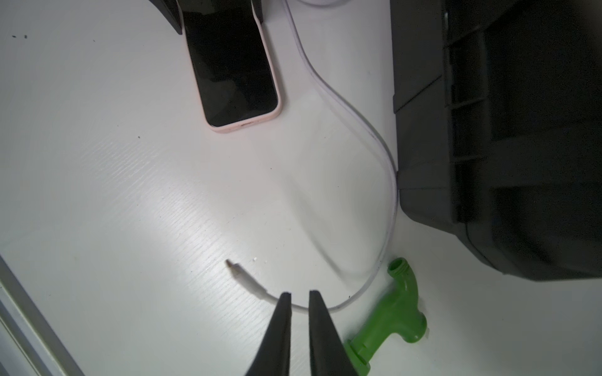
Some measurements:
Input: How far should you strafe to line up with the phone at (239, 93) (mm)?
Output: left: 58 millimetres
Input: If we only count the gripper's forward direction, how far is the green fitting from the fingertips (mm)?
Output: about 54 millimetres
Input: Is the black toolbox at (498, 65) higher or lower than the gripper's aim point in the wrist camera, and by what distance (mm)?
Output: up: 90 millimetres
Input: How far do I shift left or right to line up with the black toolbox (mm)?
Output: right: 91 millimetres
Input: how far is the green fitting off the gripper centerline, left or right (mm)?
Output: right: 84 millimetres
Input: How far does the hand need to go straight ahead to be even with the black toolbox (mm)?
Output: about 47 millimetres
